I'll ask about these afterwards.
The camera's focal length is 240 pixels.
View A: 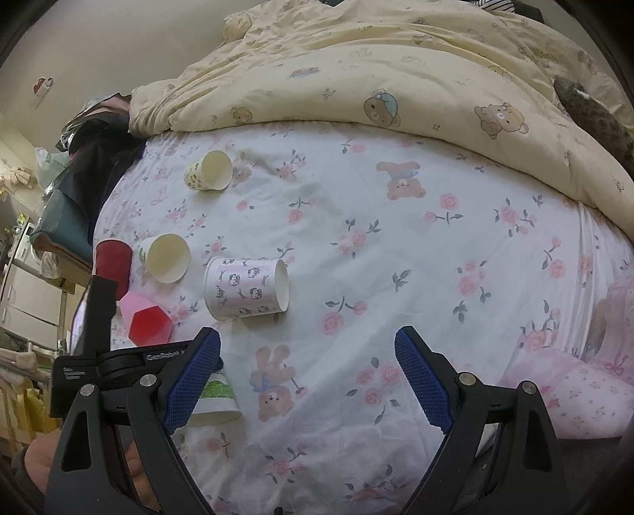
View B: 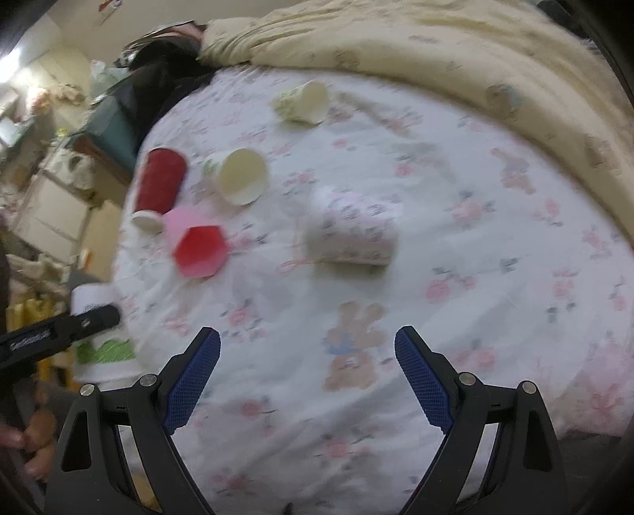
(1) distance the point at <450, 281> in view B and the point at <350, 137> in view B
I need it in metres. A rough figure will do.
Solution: 0.23
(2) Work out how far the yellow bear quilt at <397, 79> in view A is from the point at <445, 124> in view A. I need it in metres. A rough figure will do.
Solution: 0.09
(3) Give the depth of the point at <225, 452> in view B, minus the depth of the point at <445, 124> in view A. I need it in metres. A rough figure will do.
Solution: -0.05
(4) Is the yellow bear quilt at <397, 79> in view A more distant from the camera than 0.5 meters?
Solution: no
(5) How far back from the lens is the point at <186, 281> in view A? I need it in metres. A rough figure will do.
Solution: 0.32
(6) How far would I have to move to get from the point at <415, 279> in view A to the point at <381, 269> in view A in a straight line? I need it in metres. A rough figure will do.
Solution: 0.04
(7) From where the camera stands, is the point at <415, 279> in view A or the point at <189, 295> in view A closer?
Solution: point at <415, 279> in view A
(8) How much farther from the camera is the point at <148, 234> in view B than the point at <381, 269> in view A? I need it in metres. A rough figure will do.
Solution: 0.11
